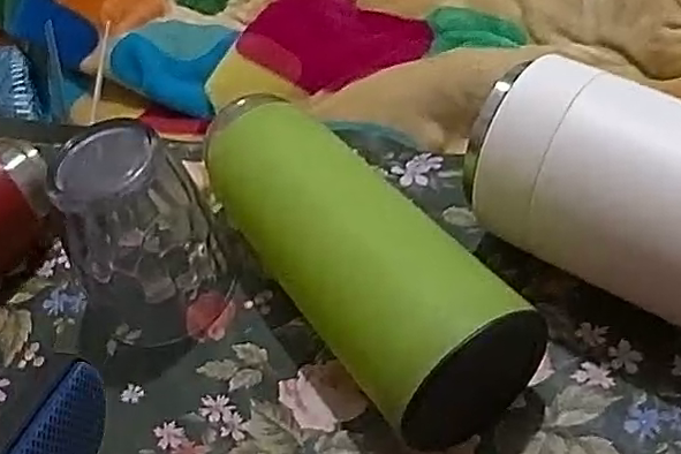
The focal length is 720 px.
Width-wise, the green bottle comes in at 6 centimeters.
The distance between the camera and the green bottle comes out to 22 centimeters.
